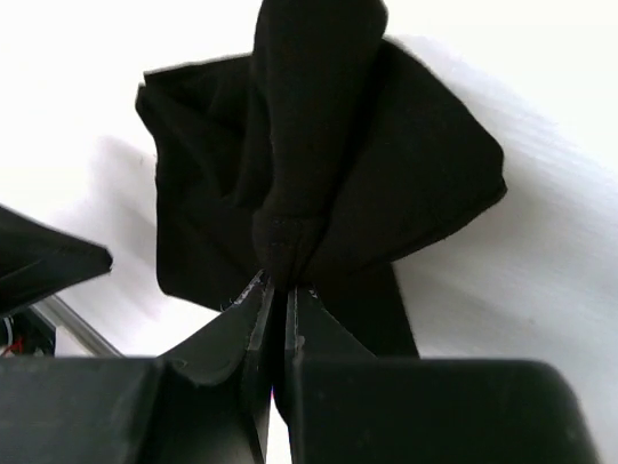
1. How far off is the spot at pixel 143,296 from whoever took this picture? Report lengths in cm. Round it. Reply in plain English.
Its depth is about 40 centimetres.
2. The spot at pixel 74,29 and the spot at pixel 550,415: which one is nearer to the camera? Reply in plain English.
That would be the spot at pixel 550,415.
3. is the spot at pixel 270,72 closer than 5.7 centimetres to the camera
no
